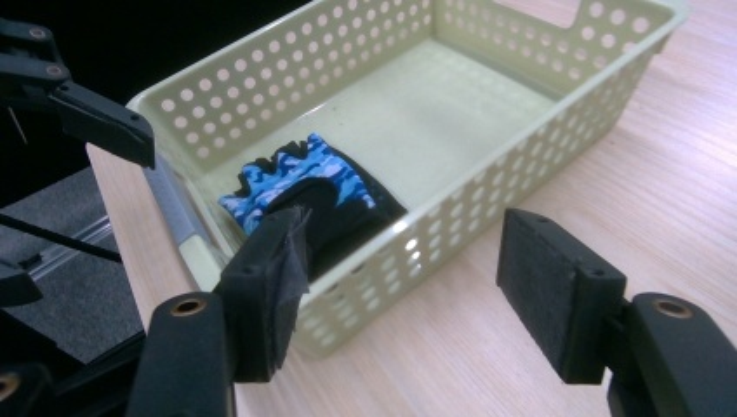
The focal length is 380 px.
direct distance the glove at (305, 183)–the spot at (221, 186): 8.9 cm
true distance the spot at (494, 129) to the spot at (527, 358): 16.7 cm
the spot at (299, 148) distance from the spot at (598, 112): 20.2 cm
the glove at (305, 183) vs the spot at (221, 186) farther: the spot at (221, 186)
nearest pick (the spot at (494, 129), the spot at (602, 113)): the spot at (602, 113)
